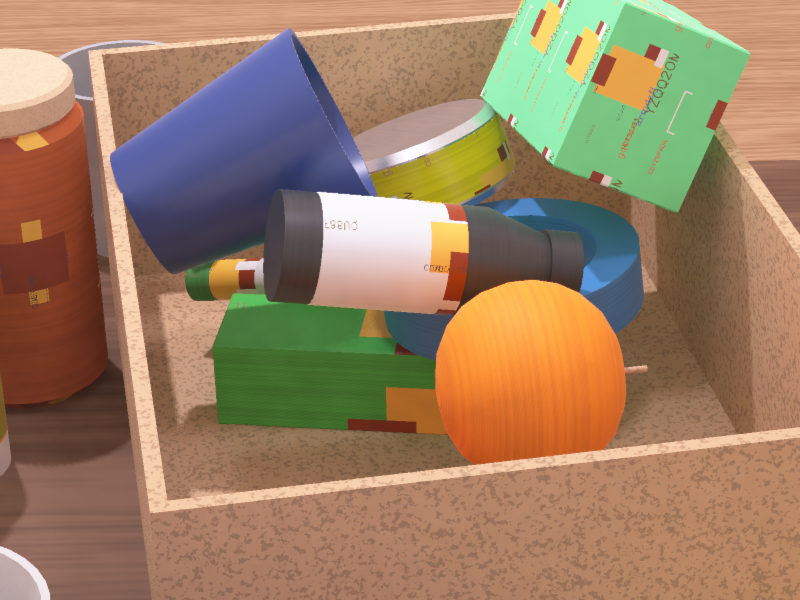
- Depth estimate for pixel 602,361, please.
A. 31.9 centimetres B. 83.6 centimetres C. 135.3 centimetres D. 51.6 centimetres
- B
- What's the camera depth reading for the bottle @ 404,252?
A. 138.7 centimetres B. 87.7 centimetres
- B
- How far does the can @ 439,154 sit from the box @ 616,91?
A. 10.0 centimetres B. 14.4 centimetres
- A
